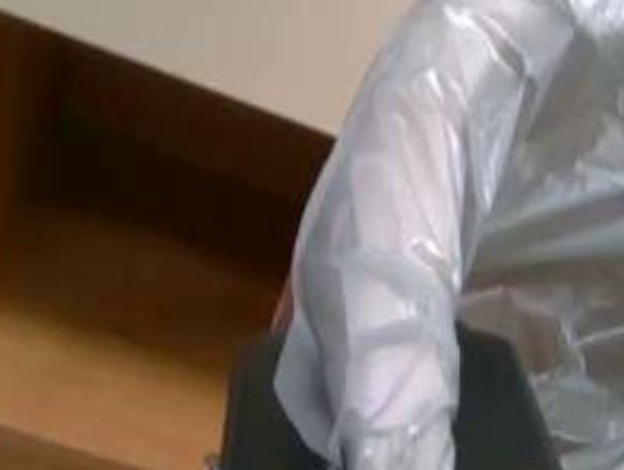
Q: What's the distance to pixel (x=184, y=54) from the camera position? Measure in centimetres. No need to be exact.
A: 37 cm.
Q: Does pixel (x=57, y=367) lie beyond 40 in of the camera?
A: No.
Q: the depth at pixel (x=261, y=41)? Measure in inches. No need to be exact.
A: 14 in.
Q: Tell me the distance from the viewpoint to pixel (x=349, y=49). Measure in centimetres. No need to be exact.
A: 37 cm.
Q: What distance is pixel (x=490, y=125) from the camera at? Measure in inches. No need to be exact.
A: 4 in.
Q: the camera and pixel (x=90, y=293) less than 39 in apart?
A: Yes.
